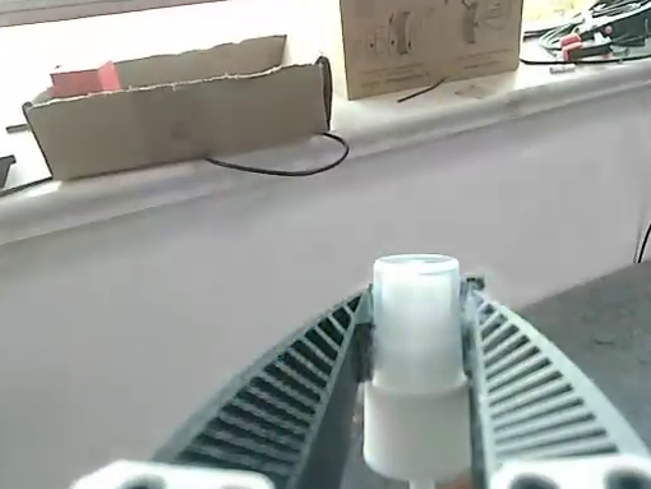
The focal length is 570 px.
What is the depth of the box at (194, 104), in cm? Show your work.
Physical span ≈ 18.3 cm
Edges: (33, 133), (325, 82)
Span in pixels = √((325 - 33)² + (133 - 82)²) = 296 px
Depth = focal length · physical span / span in pixels = 570 · 18.3 / 296 = 35.2 cm
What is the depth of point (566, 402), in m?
0.093
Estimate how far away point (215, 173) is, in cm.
40.9
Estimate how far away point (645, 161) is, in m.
0.688
